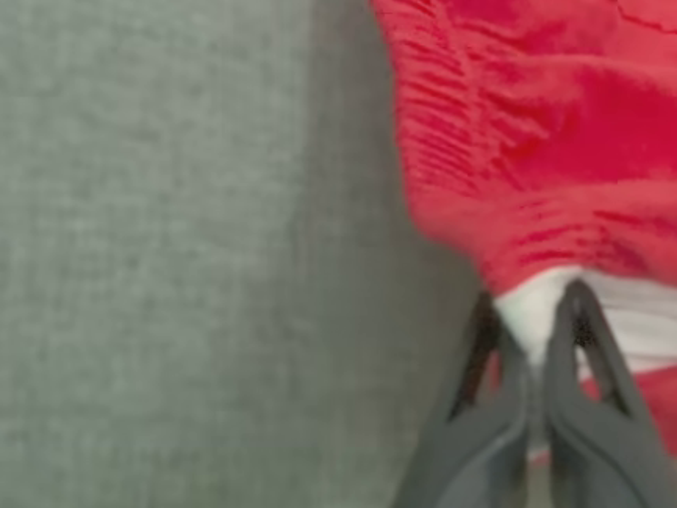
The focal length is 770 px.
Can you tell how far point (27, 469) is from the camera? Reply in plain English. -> Point (27, 469) sits 4.3in from the camera.
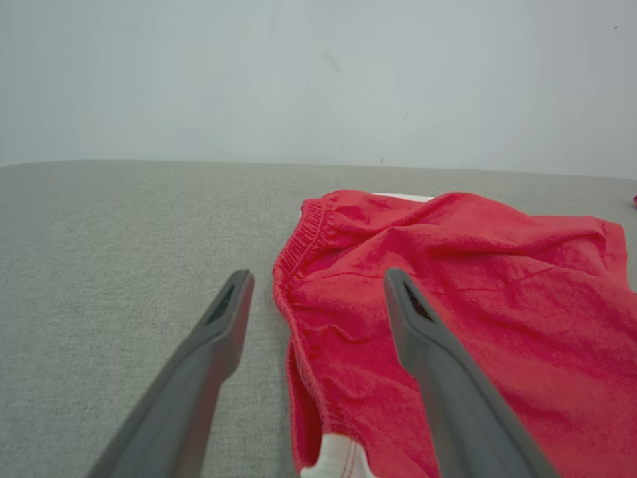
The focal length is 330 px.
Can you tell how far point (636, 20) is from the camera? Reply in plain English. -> Point (636, 20) sits 22.3in from the camera.
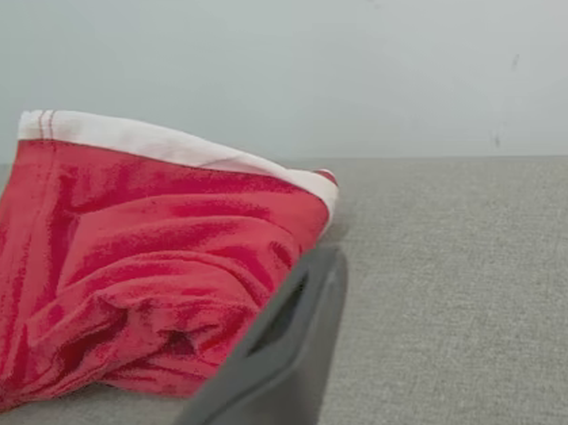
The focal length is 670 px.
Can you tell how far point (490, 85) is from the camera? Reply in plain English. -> Point (490, 85) sits 26.1in from the camera.
